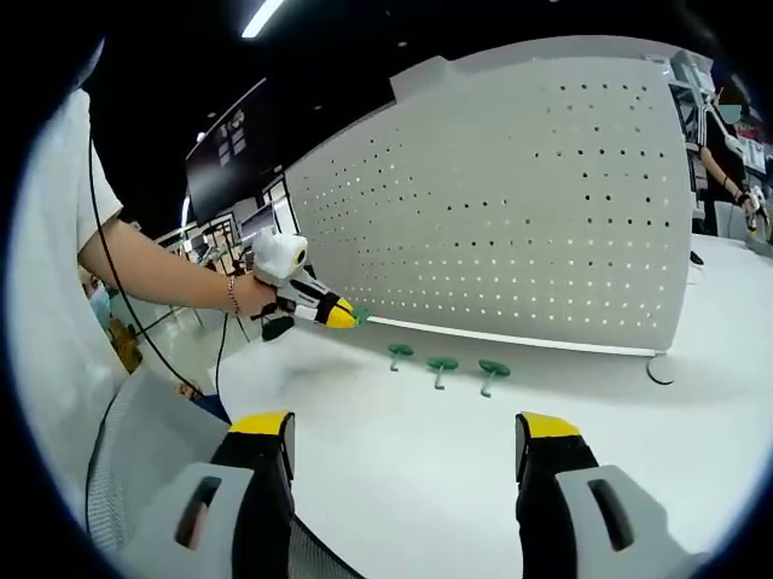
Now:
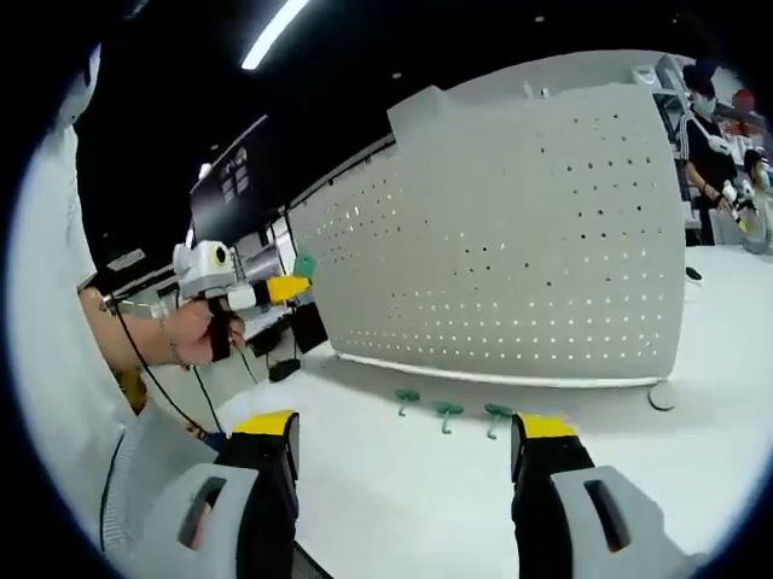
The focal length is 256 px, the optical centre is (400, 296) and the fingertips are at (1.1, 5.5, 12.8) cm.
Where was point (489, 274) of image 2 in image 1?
[489, 230]
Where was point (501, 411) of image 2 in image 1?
[497, 369]
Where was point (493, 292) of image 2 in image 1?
[492, 249]
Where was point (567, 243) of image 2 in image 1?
[569, 204]
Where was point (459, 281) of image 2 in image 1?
[458, 239]
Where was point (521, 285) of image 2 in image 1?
[521, 242]
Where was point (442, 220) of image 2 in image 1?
[444, 183]
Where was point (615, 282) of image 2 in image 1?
[618, 248]
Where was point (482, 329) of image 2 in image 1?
[479, 286]
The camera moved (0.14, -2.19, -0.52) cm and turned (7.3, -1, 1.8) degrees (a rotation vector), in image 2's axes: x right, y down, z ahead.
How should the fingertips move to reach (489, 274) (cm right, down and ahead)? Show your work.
Same point in image 1: (489, 230)
Lens distortion: too large to triangulate
Depth by eye ≈ 32.5 cm
Right of the camera ≈ 11.8 cm
Down from the camera ≈ -3.0 cm
Offset = (right, down, depth) - fingertips = (11.8, -3.0, 32.5) - (1.1, 5.5, 12.8) = (10.7, -8.5, 19.7) cm
Between the fingers? no
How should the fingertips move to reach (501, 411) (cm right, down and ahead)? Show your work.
Same point in image 1: (497, 369)
Lens distortion: too large to triangulate
Depth by eye ≈ 29.3 cm
Right of the camera ≈ 13.3 cm
Down from the camera ≈ 15.2 cm
Offset = (right, down, depth) - fingertips = (13.3, 15.2, 29.3) - (1.1, 5.5, 12.8) = (12.2, 9.7, 16.5) cm
Between the fingers? no
